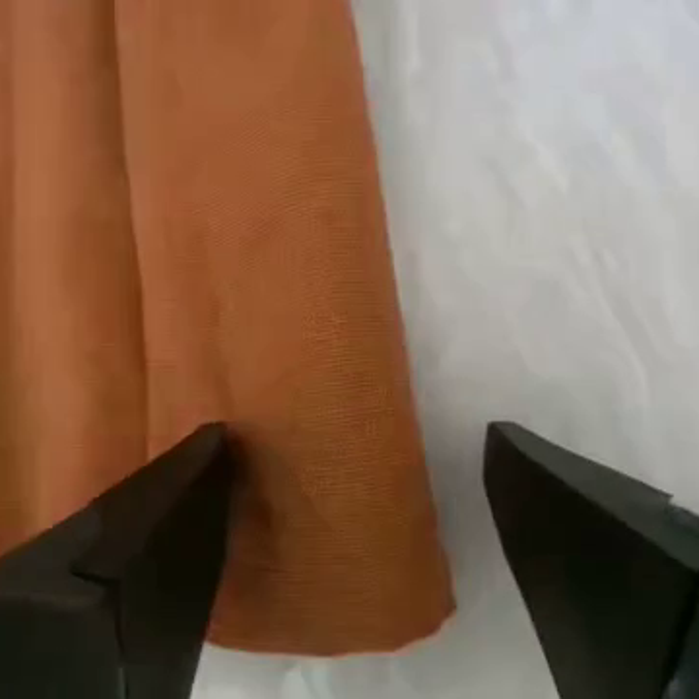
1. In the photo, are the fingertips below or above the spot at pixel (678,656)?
Above
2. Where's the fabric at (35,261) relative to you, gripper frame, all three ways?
Left 6.5 centimetres, up 3.0 centimetres, forward 2.9 centimetres
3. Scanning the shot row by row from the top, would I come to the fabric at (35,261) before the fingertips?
Yes
